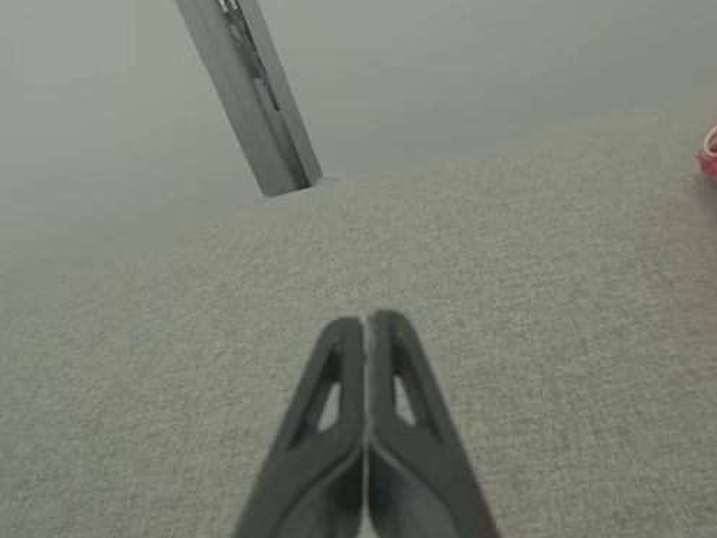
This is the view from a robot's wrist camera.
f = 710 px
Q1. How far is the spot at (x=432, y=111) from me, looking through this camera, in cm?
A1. About 71.5 cm

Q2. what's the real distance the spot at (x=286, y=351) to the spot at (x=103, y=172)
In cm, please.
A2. About 56.0 cm

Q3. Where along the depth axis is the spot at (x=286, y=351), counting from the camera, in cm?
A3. About 29.5 cm

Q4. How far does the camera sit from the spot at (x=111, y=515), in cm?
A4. About 24.8 cm

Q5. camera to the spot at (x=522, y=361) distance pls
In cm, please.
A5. About 24.8 cm

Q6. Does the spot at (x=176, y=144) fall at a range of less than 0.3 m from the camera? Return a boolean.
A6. False

